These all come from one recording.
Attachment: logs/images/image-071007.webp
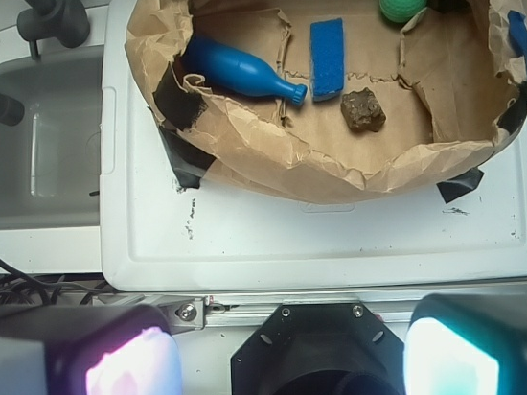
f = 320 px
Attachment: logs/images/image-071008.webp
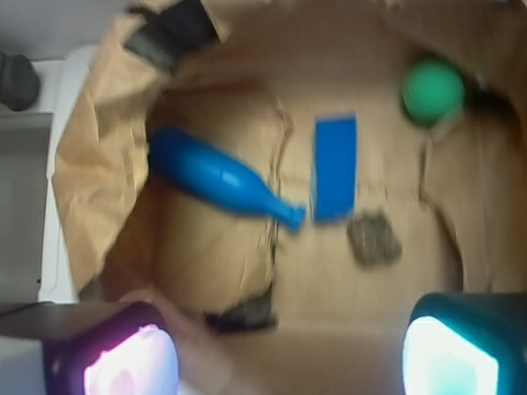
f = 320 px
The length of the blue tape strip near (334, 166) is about 0.071 m.
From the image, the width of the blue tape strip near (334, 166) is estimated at 0.029 m.
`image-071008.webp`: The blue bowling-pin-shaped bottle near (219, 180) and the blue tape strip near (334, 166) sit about 0.075 m from each other.
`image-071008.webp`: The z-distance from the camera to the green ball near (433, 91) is 0.205 m.
